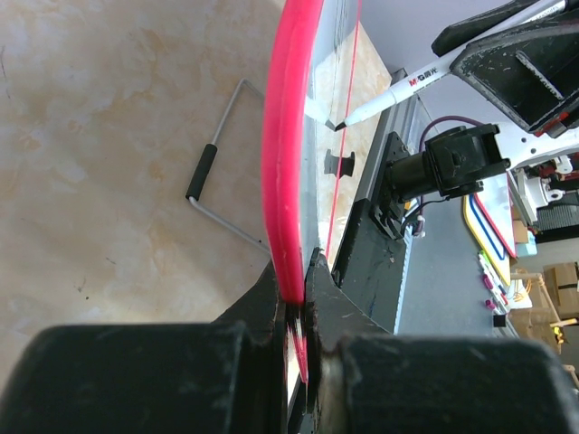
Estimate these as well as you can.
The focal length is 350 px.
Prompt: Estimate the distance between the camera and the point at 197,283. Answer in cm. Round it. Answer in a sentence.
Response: The z-distance from the camera to the point at 197,283 is 26 centimetres.

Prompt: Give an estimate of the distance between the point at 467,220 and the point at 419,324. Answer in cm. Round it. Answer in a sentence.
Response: From the point at 467,220 to the point at 419,324 it is 38 centimetres.

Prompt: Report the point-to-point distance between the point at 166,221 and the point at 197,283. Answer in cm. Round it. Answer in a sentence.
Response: From the point at 166,221 to the point at 197,283 it is 5 centimetres.

